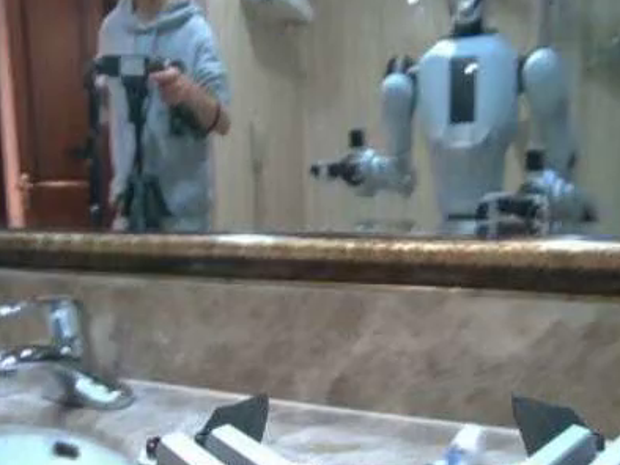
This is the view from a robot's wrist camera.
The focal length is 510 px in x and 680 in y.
i need the depth for point [285, 41]
around 2.95 metres
i need the depth for point [262, 373]
around 0.72 metres
i need the depth for point [617, 396]
around 0.54 metres
i need the depth for point [419, 98]
around 1.43 metres
